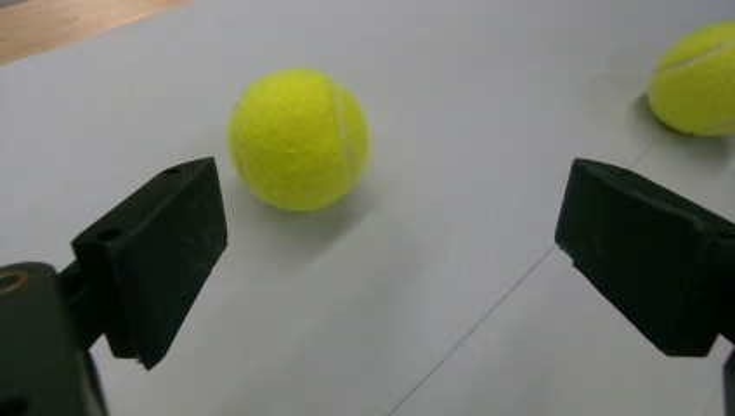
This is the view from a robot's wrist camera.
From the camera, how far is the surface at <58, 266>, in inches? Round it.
7
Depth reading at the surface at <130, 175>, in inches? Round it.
8
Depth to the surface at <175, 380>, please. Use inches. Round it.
6
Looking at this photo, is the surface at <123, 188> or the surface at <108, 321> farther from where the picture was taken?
surface at <123, 188>
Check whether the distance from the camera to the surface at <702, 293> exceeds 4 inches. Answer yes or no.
no
